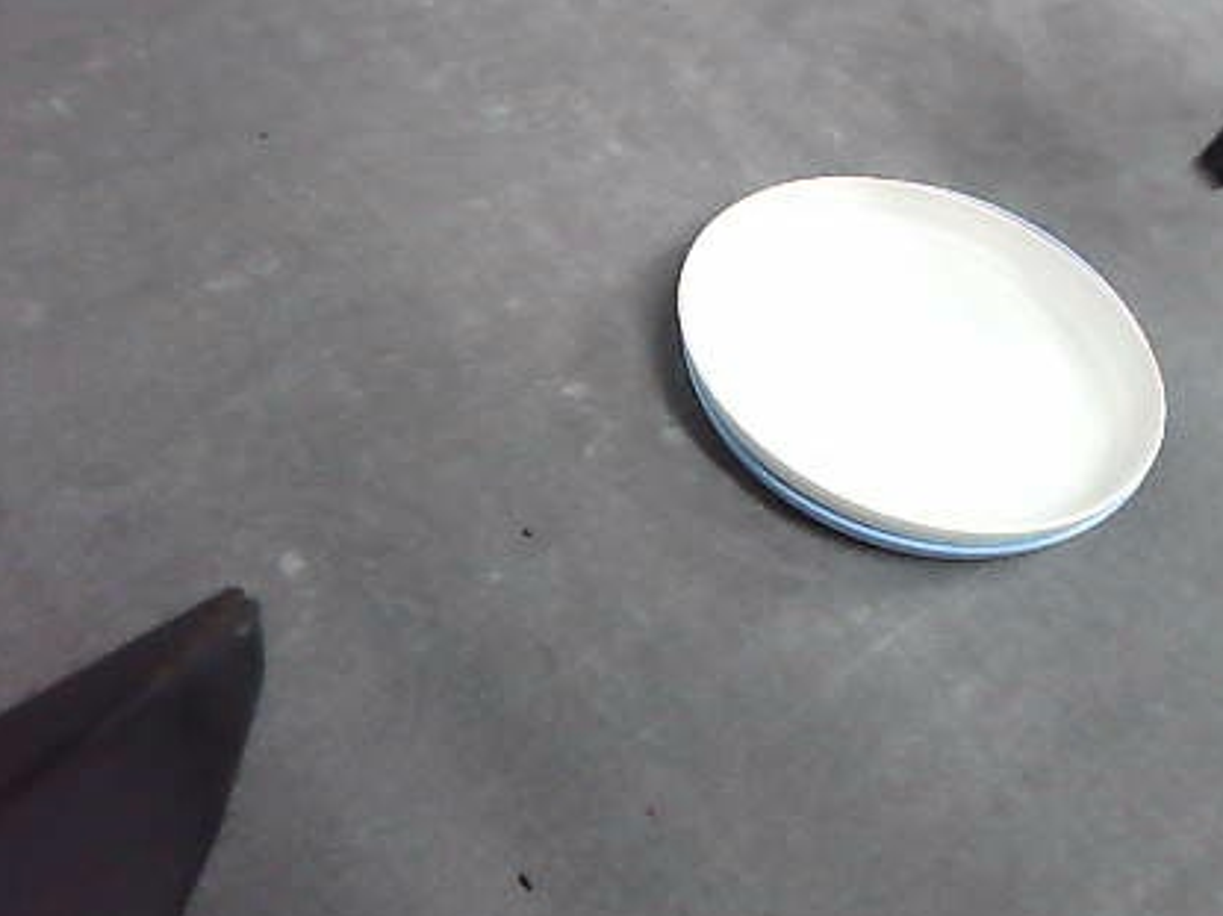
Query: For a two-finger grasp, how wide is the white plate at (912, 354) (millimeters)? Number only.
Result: 199
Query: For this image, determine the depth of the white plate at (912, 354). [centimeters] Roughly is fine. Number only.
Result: 56
